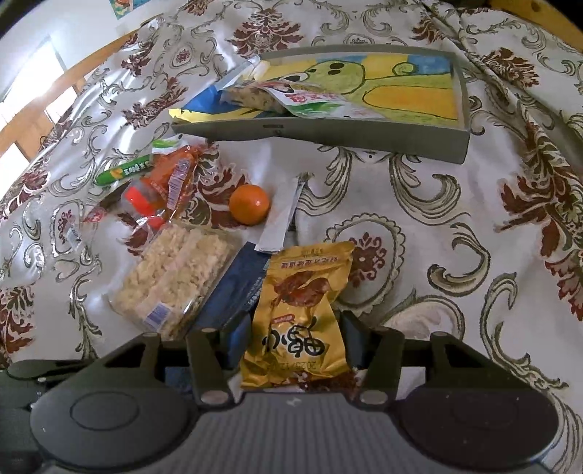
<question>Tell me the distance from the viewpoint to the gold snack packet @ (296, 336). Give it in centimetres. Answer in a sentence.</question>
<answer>The gold snack packet @ (296, 336) lies at roughly 12.0 centimetres from the camera.</answer>
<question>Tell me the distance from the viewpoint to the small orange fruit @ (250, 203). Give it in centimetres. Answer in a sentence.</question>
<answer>The small orange fruit @ (250, 203) lies at roughly 21.6 centimetres from the camera.</answer>
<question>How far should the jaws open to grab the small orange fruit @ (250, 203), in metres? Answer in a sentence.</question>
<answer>To fit around the small orange fruit @ (250, 203), the fingers should spread 0.034 metres.</answer>
